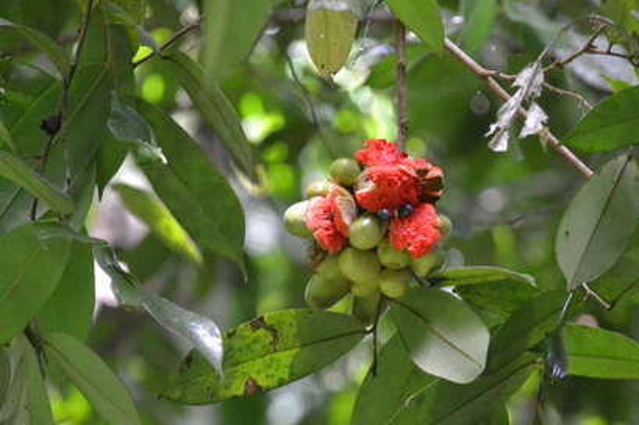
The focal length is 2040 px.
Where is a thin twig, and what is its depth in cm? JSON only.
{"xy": [402, 85], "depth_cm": 73.6}
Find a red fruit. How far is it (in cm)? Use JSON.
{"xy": [388, 188], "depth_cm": 70.6}
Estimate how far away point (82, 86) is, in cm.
73.2
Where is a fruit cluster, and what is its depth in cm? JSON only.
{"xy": [371, 225], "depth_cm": 70.0}
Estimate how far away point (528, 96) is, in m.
0.744
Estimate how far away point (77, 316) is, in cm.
72.1
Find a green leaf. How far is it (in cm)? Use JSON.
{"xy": [267, 355], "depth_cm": 72.7}
